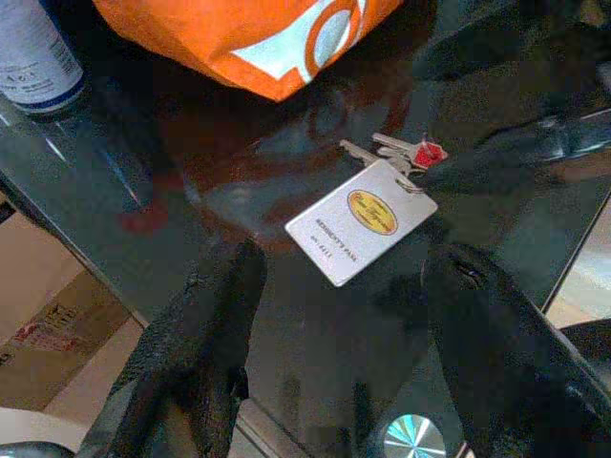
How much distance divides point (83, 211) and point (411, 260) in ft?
0.693

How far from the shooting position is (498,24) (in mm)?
174

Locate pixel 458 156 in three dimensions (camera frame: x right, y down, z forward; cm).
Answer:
(5.9, -2.8, 15.2)

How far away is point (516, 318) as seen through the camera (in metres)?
0.069

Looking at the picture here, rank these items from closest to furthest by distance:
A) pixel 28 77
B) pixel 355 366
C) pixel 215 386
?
pixel 215 386 → pixel 355 366 → pixel 28 77

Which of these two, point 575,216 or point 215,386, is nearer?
point 215,386

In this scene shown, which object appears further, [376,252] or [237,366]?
[376,252]

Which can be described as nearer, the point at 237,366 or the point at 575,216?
the point at 237,366

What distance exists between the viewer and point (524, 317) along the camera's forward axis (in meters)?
0.069

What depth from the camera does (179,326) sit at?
0.214ft

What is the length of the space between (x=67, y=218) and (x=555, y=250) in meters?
0.305

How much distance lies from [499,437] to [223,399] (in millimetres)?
48

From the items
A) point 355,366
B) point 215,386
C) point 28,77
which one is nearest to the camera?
point 215,386

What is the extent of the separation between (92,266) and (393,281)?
0.180 metres

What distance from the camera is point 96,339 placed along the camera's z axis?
72.9 cm

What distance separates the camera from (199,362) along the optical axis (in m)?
0.061

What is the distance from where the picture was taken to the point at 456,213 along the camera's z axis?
24.5cm

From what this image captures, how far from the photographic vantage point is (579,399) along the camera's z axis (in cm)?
5.5

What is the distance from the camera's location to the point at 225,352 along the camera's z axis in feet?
0.232

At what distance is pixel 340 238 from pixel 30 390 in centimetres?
68.4

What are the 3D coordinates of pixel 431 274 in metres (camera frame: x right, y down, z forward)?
(0.031, 0.011, 0.098)

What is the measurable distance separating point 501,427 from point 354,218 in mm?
180

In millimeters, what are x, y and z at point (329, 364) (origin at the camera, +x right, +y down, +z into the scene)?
(11, 72, 208)
